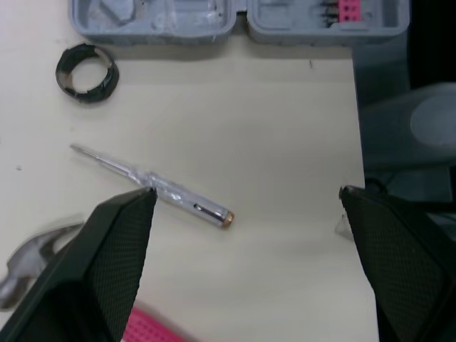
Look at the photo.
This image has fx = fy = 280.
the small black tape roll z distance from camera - 21.2 centimetres
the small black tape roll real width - 4.4 centimetres
